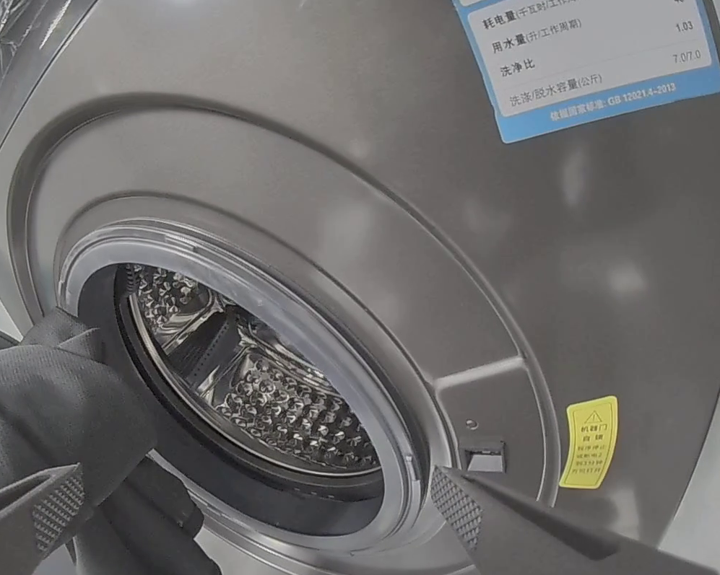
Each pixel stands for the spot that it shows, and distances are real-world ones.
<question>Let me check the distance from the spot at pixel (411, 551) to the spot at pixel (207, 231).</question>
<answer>258 millimeters</answer>
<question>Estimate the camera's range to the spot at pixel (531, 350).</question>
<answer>134 millimeters</answer>
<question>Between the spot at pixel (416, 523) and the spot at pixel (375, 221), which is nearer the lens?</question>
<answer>The spot at pixel (375, 221)</answer>
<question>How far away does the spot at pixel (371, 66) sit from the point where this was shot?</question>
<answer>101 millimeters</answer>
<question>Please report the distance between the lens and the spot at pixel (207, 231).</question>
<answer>164 millimeters</answer>
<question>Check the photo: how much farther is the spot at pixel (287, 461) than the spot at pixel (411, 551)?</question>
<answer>150 millimeters</answer>
